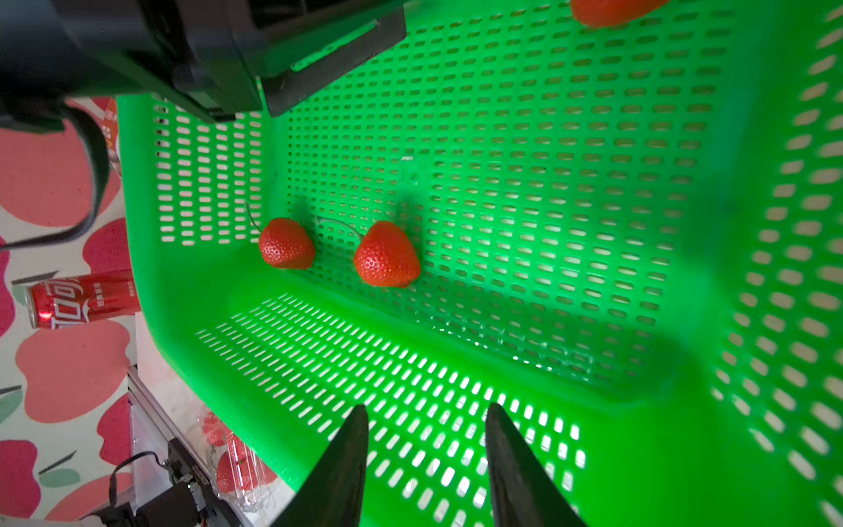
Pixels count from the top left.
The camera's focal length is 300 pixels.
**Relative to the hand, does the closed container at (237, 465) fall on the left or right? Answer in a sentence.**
To bring the tool in line with the closed container at (237, 465), nudge it left.

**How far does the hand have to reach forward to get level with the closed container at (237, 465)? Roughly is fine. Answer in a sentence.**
The remaining forward travel before the fingers are even with the closed container at (237, 465) is 5 in.

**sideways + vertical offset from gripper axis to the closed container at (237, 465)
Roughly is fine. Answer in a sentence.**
The in-plane displacement from the gripper axis to the closed container at (237, 465) amounts to 8 in to the left and 9 in down.

